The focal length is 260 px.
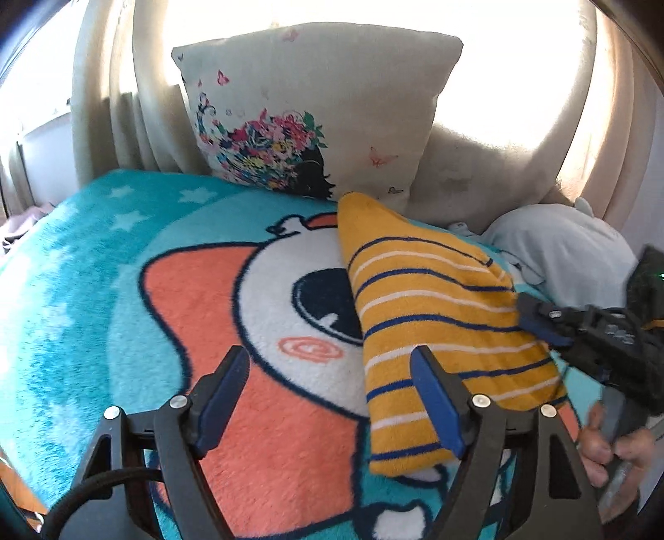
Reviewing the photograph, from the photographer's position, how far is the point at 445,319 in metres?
0.166

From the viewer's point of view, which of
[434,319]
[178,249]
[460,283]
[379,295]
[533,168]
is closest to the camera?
[434,319]

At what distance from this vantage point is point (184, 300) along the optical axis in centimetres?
20.1

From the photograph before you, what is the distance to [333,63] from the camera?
196 millimetres

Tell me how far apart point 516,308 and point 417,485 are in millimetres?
173

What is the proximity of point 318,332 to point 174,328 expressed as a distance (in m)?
0.122

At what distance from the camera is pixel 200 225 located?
10.89 inches

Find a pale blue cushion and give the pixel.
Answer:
[560,249]

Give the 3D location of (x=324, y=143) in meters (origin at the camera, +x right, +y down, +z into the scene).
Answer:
(-0.006, -0.163, 0.275)

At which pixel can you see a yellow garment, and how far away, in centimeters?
(436,315), 16.4 centimeters

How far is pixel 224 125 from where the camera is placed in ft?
0.874

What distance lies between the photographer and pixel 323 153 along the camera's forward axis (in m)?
0.286

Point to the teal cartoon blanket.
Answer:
(104,270)

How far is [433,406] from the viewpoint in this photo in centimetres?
8.1

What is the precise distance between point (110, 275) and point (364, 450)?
0.935 feet

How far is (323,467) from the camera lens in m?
0.133

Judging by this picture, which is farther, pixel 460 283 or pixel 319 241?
pixel 319 241

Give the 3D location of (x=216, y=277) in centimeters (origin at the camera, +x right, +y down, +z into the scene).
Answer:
(-10.8, -0.3, 22.8)

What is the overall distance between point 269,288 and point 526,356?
0.815ft

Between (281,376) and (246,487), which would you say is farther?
(281,376)
